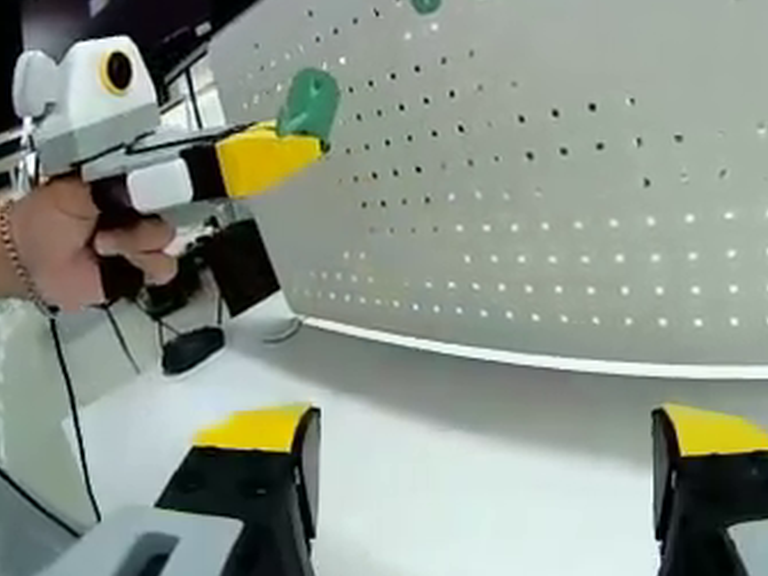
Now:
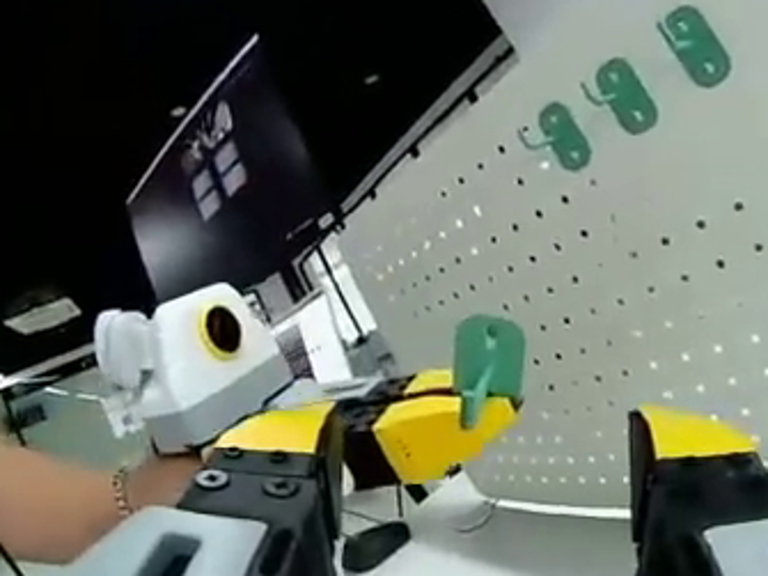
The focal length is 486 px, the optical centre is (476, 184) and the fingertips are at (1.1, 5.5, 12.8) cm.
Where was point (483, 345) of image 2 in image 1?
[308, 93]
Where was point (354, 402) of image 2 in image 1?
[207, 137]
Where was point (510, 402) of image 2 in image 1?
[319, 143]
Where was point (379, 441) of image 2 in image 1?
[218, 155]
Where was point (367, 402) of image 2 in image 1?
[217, 135]
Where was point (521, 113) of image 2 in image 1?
out of view
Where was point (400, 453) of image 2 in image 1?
[230, 164]
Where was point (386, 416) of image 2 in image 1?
[227, 139]
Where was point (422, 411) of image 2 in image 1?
[253, 137]
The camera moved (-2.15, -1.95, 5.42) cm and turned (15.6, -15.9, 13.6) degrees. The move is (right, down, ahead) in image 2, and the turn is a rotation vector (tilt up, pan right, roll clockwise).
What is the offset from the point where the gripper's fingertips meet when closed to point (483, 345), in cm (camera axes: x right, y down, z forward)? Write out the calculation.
Match in image 1: (308, 93)
Lens distortion: too large to triangulate
Depth: about 16.0 cm
Right of the camera: about 0.3 cm
Down from the camera: about 5.5 cm
Offset = (right, down, depth) - fingertips = (0.3, 5.5, 16.0) - (1.1, 5.5, 12.8) = (-0.8, 0.0, 3.2) cm
Would closing now pinch that exact spot? no
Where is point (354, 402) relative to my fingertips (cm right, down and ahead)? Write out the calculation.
Match in image 1: (207, 137)
Lens distortion: too large to triangulate
Depth: about 18.8 cm
Right of the camera: about -5.2 cm
Down from the camera: about 9.3 cm
Offset = (right, down, depth) - fingertips = (-5.2, 9.3, 18.8) - (1.1, 5.5, 12.8) = (-6.3, 3.8, 6.0) cm
Would closing now pinch that exact spot? no
